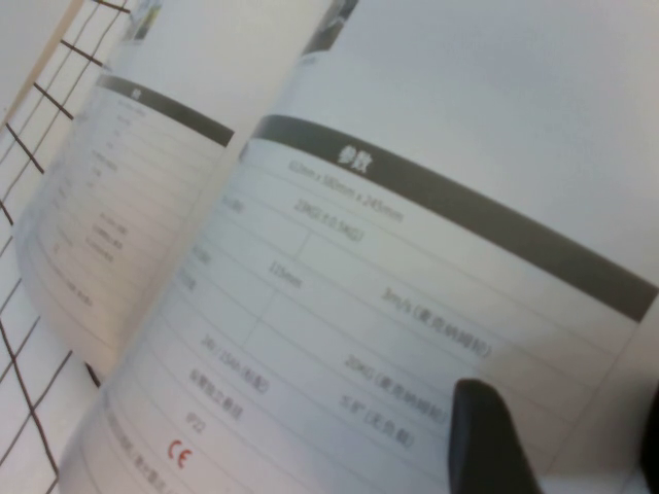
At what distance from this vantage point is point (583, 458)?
4.92 inches

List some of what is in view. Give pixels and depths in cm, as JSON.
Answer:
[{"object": "page", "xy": [340, 309], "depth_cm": 13.0}]

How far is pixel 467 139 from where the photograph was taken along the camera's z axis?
0.424 ft

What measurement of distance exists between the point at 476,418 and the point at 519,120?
62mm

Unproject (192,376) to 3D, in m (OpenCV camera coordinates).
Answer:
(-0.031, 0.027, 0.144)

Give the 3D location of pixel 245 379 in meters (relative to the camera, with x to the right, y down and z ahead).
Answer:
(-0.018, 0.026, 0.136)

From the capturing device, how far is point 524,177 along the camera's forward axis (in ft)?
0.41

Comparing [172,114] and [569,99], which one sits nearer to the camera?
[569,99]

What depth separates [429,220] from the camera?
127 mm

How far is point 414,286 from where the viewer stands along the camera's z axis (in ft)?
0.41

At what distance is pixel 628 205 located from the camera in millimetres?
120

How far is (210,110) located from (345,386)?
0.16 metres

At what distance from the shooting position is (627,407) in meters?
0.12

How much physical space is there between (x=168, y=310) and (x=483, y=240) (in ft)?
0.27

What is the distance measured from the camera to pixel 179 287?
0.16 metres

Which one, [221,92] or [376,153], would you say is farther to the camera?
[221,92]
